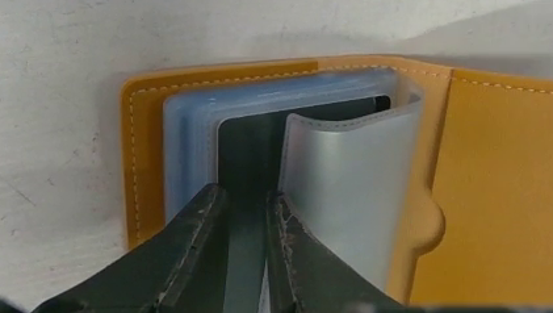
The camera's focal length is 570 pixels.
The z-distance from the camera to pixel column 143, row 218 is 163 millimeters.
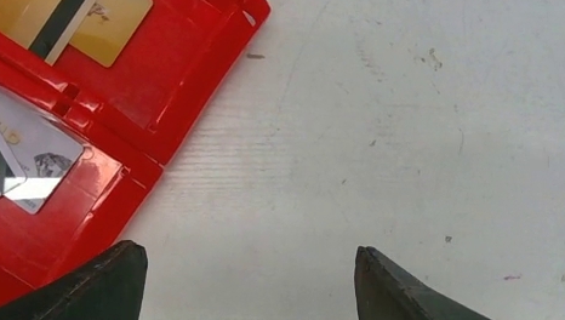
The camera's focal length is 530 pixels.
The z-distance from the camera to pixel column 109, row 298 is 114 millimeters.
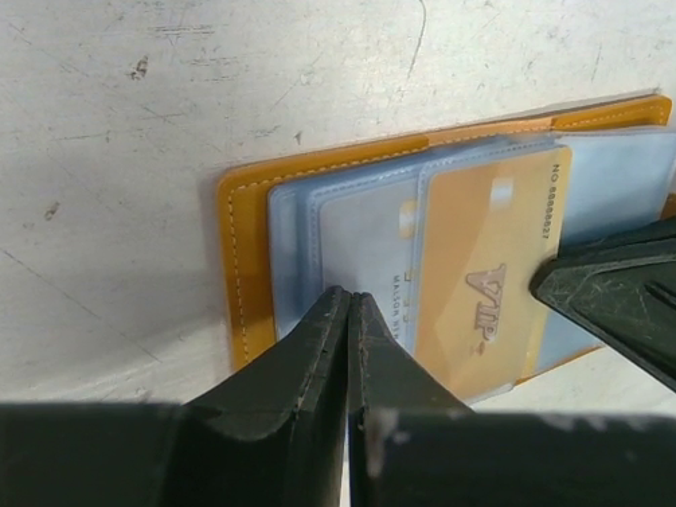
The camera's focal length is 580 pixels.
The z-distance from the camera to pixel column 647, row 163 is 187 millimeters.
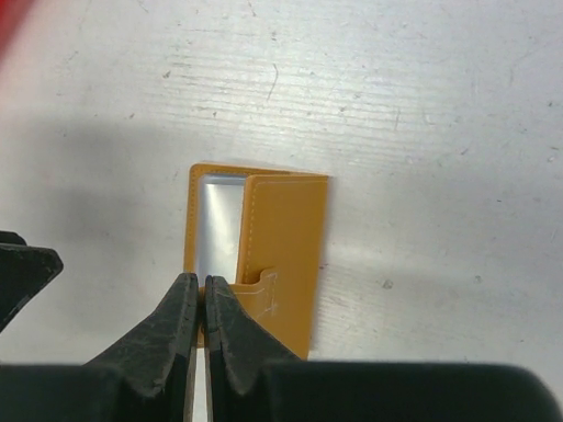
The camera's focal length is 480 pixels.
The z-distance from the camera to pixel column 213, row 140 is 279 millimeters.
